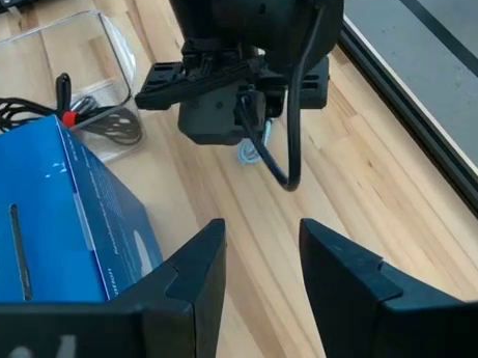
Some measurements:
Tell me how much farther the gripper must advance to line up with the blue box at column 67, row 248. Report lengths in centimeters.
It's 6.2cm.

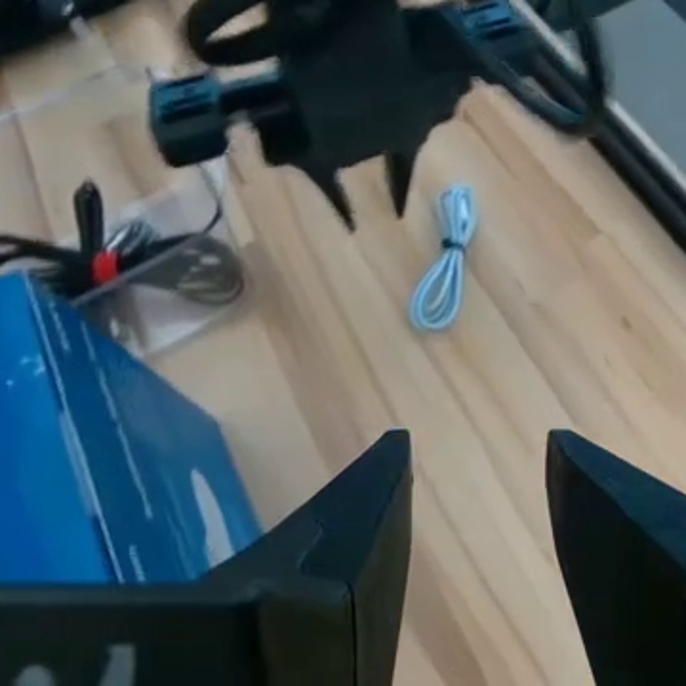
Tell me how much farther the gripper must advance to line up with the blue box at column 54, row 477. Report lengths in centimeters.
It's 6.6cm.

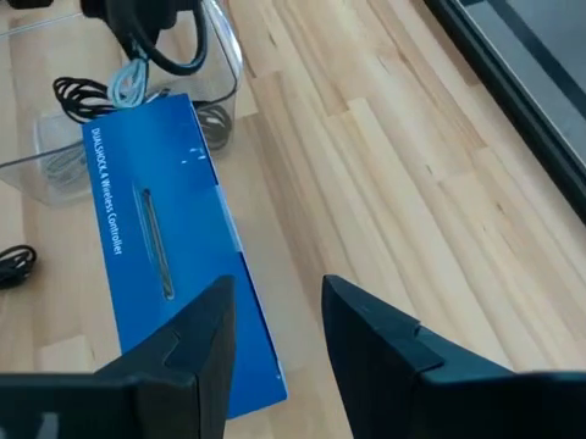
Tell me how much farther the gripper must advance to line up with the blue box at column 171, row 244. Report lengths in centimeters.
It's 7.7cm.

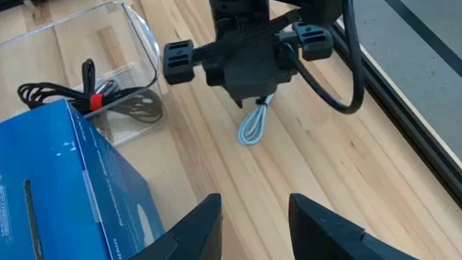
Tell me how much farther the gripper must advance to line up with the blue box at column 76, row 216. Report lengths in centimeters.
It's 6.4cm.

